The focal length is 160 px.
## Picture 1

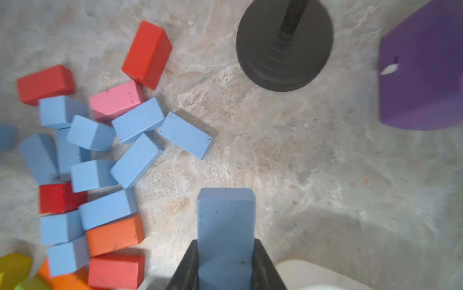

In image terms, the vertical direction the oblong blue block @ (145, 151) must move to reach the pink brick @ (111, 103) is up.
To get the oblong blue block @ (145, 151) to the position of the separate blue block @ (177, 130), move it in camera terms 0.039 meters to the right, 0.024 meters up and 0.001 meters back.
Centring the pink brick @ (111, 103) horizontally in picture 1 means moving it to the right.
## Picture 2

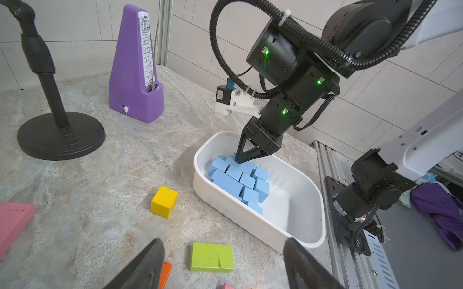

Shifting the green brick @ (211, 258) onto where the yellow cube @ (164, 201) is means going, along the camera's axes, 0.071 meters to the left, 0.067 meters up and 0.018 meters forward.
